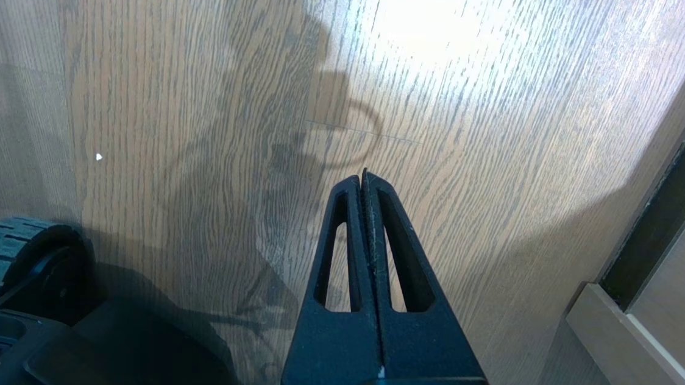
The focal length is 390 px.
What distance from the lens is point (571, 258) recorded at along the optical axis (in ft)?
1.535

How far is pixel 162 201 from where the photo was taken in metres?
0.450

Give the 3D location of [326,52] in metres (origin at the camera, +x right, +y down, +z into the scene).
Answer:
(-0.016, -0.137, 0.384)

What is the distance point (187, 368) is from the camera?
1.474ft

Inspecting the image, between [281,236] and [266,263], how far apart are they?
0.146ft

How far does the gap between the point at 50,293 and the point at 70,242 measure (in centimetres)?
6.4

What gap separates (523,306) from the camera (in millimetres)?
499

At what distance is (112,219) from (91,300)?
0.392 feet

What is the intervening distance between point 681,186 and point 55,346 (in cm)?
57.8

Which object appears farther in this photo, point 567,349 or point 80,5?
point 567,349

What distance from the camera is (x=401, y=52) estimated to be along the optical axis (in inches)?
15.08

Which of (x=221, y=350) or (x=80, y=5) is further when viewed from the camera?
(x=221, y=350)

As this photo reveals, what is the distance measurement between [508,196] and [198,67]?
1.179 ft

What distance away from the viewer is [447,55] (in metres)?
0.383

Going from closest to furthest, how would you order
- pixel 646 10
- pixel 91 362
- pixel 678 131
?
pixel 91 362 < pixel 646 10 < pixel 678 131

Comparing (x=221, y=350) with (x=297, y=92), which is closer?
(x=297, y=92)

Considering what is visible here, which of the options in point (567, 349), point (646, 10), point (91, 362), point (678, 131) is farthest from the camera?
point (567, 349)

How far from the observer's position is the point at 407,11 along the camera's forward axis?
0.369m

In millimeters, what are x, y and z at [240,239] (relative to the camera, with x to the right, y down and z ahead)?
(-125, 57, 467)

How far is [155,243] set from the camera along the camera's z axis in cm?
47.1

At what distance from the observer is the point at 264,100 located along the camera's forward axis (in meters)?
0.402

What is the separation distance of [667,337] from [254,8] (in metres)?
0.497

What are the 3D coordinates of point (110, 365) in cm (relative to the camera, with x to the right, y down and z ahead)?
(-20.2, 15.0, 32.4)
